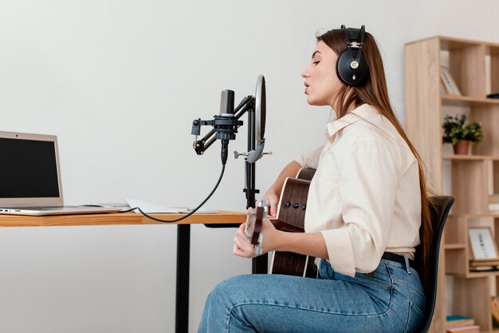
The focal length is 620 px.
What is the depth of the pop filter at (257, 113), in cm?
163.6
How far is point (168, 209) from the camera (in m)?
1.998
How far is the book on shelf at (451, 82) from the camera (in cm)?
359.1
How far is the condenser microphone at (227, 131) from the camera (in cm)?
175.7
